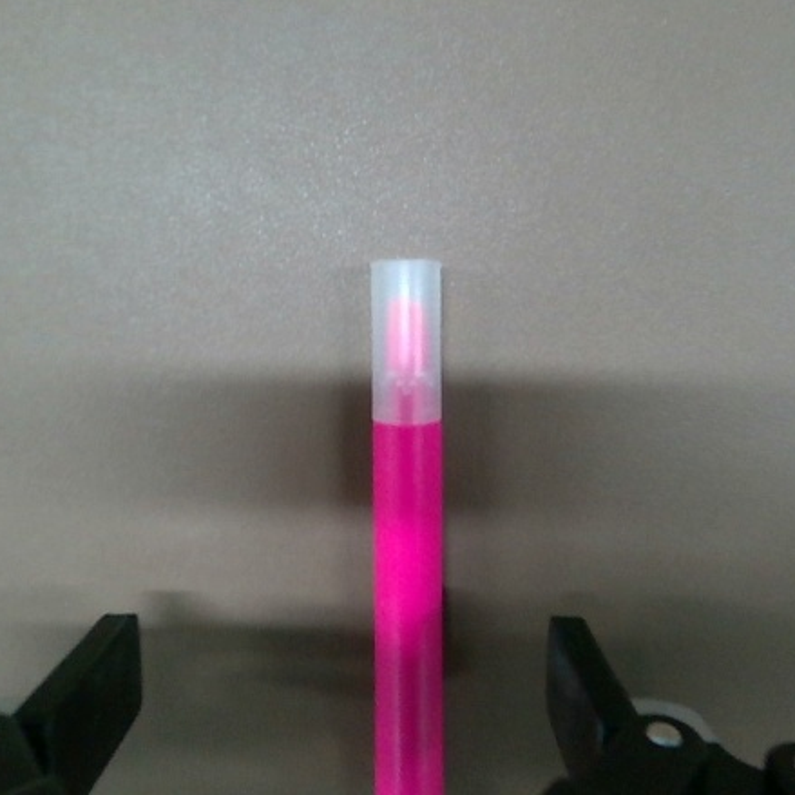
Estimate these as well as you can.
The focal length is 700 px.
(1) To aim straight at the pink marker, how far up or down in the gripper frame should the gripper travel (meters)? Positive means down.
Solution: -0.026
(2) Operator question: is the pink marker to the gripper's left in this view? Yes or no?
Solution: no
